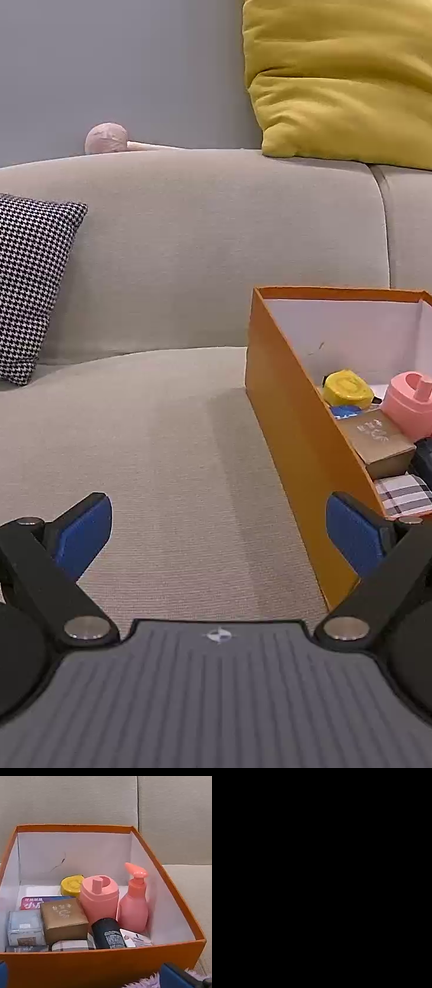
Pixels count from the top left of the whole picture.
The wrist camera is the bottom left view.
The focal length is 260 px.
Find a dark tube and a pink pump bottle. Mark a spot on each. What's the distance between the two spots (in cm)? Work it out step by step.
Dark tube: pixel (108, 934), depth ~ 29.8 cm
Pink pump bottle: pixel (133, 900), depth ~ 31.7 cm
Gap across the image ~ 5.1 cm
Depth gap = 31.7 - 29.8 = 1.9 cm
Total distance = sqrt(gap across the image**2 + depth gap**2) = sqrt(5.1**2 + 1.9**2) = 5.4 cm
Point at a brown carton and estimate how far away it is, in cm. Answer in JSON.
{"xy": [63, 920], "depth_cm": 30.9}
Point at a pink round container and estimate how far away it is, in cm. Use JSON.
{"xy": [99, 895], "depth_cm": 31.5}
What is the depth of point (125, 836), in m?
0.406
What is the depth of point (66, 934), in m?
0.308
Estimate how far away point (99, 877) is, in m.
0.330
